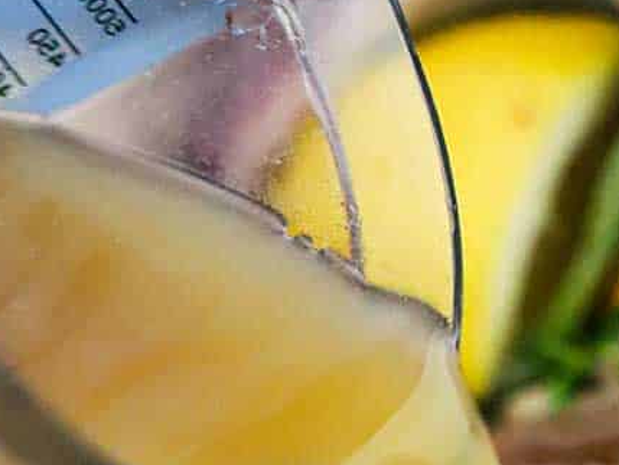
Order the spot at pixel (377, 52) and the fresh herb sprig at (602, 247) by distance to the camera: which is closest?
spot at pixel (377, 52)
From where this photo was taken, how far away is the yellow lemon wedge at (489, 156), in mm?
619
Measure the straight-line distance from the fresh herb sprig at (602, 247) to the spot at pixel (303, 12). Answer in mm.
161
